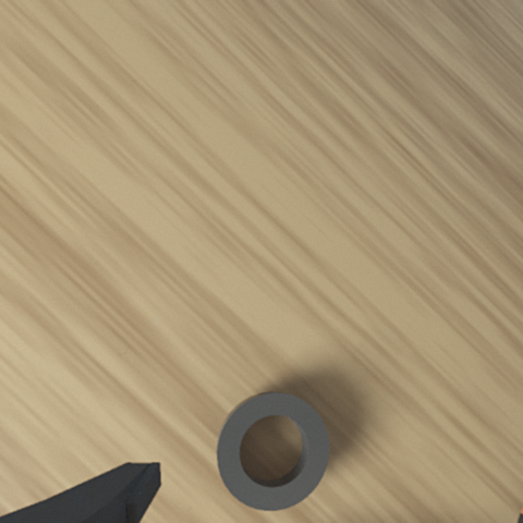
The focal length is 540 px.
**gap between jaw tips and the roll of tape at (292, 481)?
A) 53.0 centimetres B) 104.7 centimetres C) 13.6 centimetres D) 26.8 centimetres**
C

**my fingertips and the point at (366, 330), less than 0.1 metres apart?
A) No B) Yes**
A

